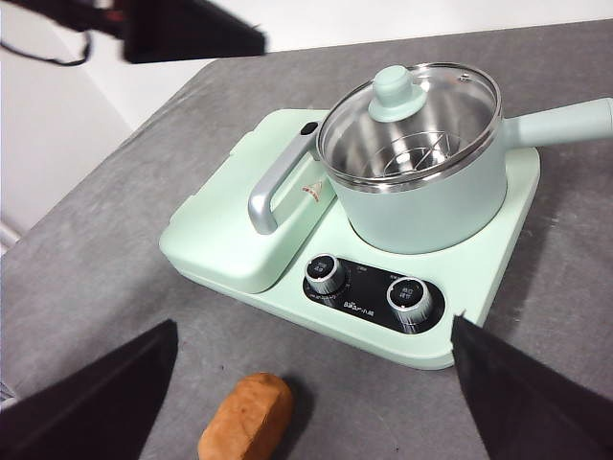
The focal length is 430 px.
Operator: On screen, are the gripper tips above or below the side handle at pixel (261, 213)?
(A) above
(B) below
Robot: B
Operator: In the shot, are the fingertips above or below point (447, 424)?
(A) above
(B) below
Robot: A
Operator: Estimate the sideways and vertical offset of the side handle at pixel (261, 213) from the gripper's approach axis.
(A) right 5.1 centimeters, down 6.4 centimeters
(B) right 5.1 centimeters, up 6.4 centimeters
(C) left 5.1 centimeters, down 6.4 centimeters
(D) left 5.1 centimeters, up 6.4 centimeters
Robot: C
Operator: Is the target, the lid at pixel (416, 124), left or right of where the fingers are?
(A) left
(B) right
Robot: B
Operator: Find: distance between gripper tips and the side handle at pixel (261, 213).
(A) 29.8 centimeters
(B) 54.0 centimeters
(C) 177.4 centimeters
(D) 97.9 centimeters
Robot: A
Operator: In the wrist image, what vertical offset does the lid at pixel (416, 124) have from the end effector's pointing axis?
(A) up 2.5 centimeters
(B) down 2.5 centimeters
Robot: A
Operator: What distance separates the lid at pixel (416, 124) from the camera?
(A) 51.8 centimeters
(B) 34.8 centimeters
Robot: B
